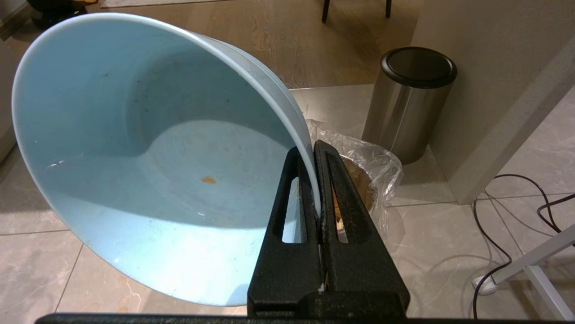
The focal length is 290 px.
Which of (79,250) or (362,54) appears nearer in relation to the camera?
(79,250)

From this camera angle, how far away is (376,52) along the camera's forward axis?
1443 mm

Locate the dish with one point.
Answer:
(148, 153)

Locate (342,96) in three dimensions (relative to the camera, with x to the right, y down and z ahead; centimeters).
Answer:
(22.2, -28.4, 121.4)

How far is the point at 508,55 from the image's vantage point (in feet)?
2.08

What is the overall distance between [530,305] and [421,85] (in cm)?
59.1

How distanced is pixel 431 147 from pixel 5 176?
1.47 meters

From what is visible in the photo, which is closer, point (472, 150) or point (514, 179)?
point (472, 150)

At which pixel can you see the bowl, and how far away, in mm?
(363,167), 585 mm

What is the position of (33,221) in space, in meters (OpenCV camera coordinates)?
(-0.781, 0.174, 0.869)

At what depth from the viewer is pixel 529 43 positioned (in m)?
0.58

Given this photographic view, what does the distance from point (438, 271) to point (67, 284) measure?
0.97 m

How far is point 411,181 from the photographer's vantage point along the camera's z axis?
36.05 inches

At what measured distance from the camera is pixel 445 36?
85.8 cm

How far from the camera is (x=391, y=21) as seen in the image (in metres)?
1.66

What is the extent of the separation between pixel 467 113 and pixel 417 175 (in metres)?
0.24

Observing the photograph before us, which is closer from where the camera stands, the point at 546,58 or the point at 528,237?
the point at 546,58

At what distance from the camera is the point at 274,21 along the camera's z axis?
1.71 metres

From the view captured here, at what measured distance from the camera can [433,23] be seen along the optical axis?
2.993 feet
